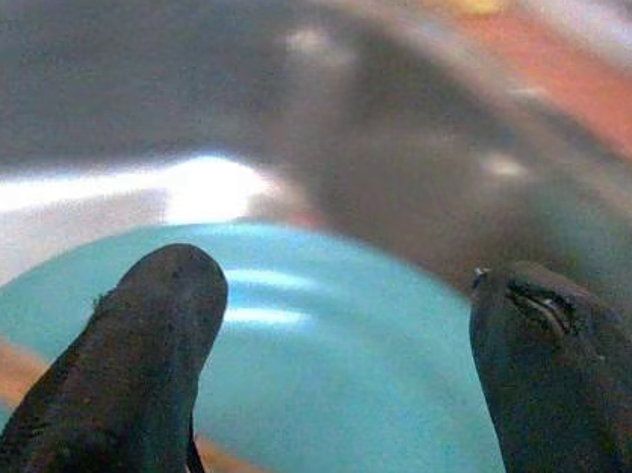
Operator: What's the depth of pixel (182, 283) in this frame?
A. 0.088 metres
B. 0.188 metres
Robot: A
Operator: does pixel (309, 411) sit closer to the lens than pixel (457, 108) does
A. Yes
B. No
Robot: A
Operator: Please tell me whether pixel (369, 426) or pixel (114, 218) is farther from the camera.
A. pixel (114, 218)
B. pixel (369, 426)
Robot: A
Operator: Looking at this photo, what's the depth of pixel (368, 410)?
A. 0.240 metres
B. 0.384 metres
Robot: A
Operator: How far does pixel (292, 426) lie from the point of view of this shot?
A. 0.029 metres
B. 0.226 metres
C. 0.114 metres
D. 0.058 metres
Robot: B
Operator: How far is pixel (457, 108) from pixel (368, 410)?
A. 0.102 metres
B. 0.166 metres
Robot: B
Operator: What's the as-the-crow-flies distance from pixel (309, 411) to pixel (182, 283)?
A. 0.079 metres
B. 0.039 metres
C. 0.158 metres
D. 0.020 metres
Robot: C
